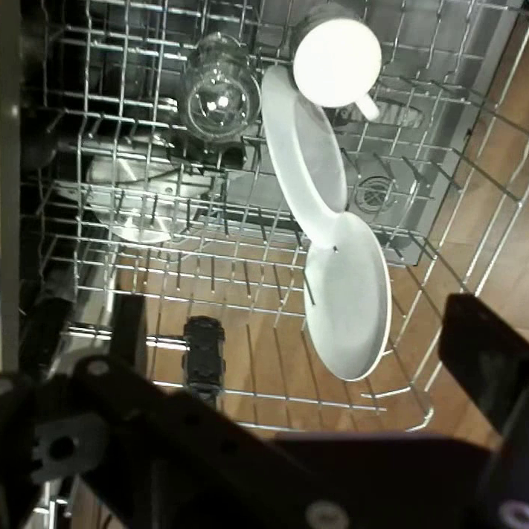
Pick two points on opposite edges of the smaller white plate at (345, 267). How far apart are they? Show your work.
Actual size ≈ 19.0 cm
Edge pixels: (344, 213), (349, 380)
Apparent size = √((349 − 344)² + (380 − 213)²) = 167 px
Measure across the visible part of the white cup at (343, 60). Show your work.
Actual size ≈ 8.1 cm
Edge pixels: (292, 58), (380, 63)
Apparent size = √((380 − 292)² + (63 − 58)²) = 88 px
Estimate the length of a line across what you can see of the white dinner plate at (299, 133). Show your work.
Actual size ≈ 17.6 cm
Edge pixels: (276, 66), (331, 233)
Apparent size = √((331 − 276)² + (233 − 66)²) = 176 px
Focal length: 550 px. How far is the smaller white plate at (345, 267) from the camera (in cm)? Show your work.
Depth = focal length × actual size ÷ apparent size = 550 × 19.0 ÷ 167 = 62.6 cm
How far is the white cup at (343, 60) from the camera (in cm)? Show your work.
Depth = focal length × actual size ÷ apparent size = 550 × 8.1 ÷ 88 = 50.6 cm
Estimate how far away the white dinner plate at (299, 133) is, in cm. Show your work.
Depth = focal length × actual size ÷ apparent size = 550 × 17.6 ÷ 176 = 55.0 cm
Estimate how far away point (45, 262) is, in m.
0.728
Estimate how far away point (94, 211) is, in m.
0.743
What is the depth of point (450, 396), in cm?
166.9
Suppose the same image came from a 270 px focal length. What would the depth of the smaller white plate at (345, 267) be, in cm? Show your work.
Depth = focal length × actual size ÷ apparent size = 270 × 19.0 ÷ 167 = 30.7 cm
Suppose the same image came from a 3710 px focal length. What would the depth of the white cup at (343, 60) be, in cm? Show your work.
Depth = focal length × actual size ÷ apparent size = 3710 × 8.1 ÷ 88 = 341.5 cm
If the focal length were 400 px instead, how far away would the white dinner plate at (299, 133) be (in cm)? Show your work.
Depth = focal length × actual size ÷ apparent size = 400 × 17.6 ÷ 176 = 40.0 cm
